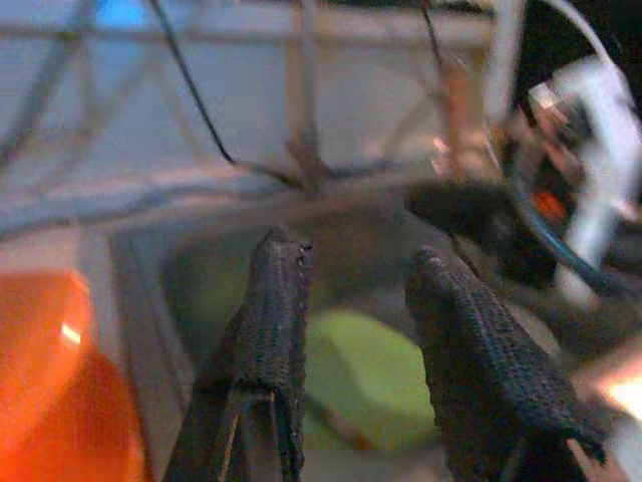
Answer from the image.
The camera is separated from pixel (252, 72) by 508 millimeters.
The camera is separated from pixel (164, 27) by 435 millimeters.
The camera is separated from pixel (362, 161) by 658 millimeters.
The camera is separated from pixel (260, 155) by 555 millimeters.
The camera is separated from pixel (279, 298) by 73 millimeters.
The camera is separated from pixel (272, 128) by 550 millimeters.
